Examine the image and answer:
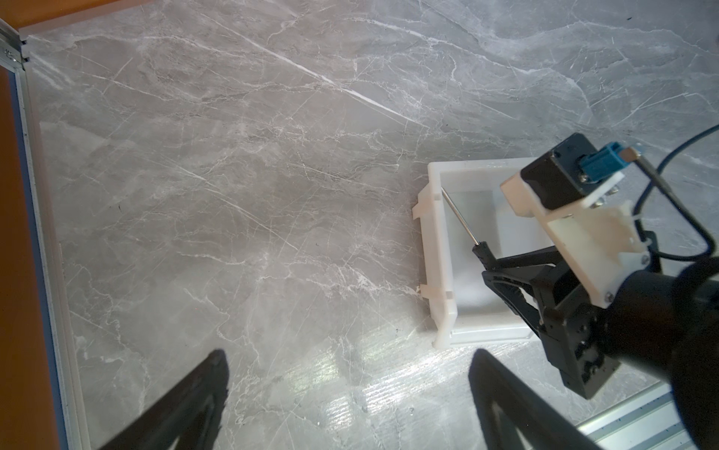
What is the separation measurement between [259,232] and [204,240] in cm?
6.8

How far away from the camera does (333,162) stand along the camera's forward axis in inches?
13.25

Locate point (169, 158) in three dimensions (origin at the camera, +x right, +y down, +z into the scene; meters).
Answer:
(-0.243, -0.077, 0.332)

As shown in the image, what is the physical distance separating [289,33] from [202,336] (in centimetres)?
40.1

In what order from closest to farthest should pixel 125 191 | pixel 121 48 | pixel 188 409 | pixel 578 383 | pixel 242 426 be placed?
1. pixel 188 409
2. pixel 578 383
3. pixel 242 426
4. pixel 125 191
5. pixel 121 48

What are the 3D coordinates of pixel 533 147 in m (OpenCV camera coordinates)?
(0.246, -0.094, 0.345)

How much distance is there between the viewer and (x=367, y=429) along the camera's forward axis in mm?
279

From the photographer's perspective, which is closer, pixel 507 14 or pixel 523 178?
pixel 523 178

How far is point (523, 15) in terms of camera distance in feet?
1.265

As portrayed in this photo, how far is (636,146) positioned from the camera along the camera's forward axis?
13.61 inches

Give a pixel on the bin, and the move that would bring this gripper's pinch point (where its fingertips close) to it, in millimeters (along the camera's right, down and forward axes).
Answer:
(439, 272), offset (88, -1, 164)

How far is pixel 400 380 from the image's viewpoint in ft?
0.949

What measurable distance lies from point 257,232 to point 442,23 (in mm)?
393

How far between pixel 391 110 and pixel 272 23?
219 mm

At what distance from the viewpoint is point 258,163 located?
334 mm

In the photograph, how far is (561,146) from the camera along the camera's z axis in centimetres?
14.9

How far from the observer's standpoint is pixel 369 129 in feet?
1.137

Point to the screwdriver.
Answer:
(465, 227)

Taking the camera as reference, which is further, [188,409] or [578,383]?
[578,383]
